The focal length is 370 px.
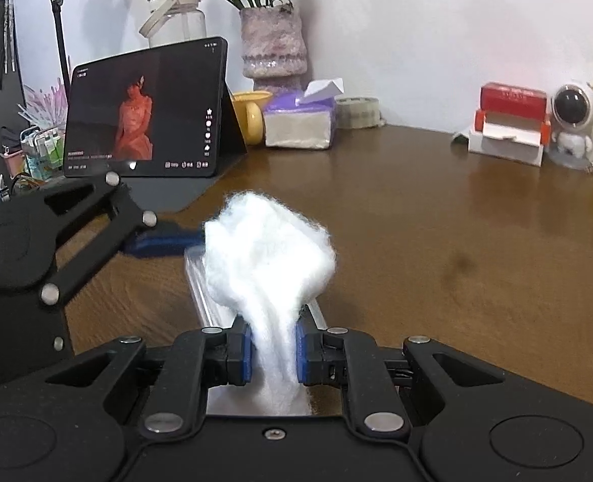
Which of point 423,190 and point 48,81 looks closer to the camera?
point 423,190

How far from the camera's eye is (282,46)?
645 mm

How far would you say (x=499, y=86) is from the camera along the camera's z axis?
1.592 ft

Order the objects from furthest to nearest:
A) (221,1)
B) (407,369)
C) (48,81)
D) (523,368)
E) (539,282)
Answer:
(48,81) → (221,1) → (539,282) → (523,368) → (407,369)

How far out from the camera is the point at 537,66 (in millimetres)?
477

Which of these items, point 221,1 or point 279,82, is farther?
point 221,1

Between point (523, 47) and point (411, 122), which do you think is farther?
point (411, 122)

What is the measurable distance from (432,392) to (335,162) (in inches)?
17.63

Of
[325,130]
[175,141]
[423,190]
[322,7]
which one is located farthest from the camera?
[322,7]

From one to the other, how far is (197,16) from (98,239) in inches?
21.70

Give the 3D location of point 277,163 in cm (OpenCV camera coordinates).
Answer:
(-2.5, -10.5, 50.5)

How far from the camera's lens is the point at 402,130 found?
0.632m

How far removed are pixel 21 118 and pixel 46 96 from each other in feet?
2.227

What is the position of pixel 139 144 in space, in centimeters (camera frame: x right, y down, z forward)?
(-21.9, -13.4, 48.2)

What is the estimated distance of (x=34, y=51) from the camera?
1710 mm

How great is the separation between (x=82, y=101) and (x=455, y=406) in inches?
25.03

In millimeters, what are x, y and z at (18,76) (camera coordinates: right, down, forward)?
(-1988, -1171, 1967)

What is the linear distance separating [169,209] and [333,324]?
0.245 metres

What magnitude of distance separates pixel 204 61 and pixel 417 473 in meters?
0.503

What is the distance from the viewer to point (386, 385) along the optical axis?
2.74 inches

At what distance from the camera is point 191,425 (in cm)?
5.5

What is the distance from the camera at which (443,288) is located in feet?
0.825

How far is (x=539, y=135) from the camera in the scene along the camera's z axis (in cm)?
43.6
